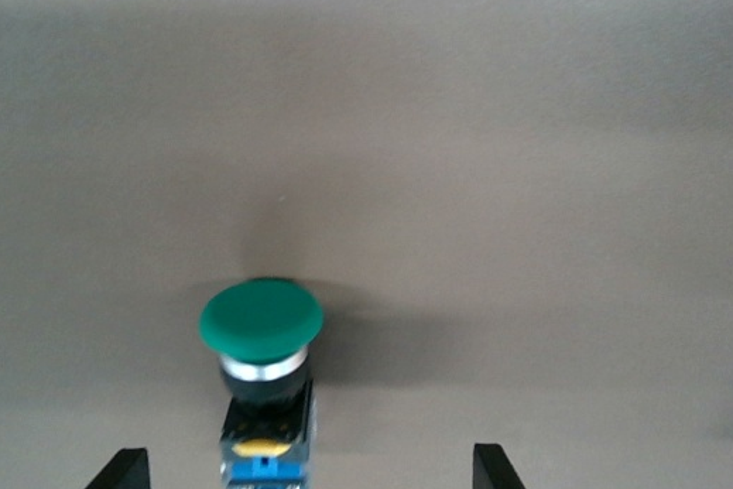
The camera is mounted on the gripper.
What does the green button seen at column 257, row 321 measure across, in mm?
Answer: around 38 mm
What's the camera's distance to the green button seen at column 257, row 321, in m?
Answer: around 0.171 m
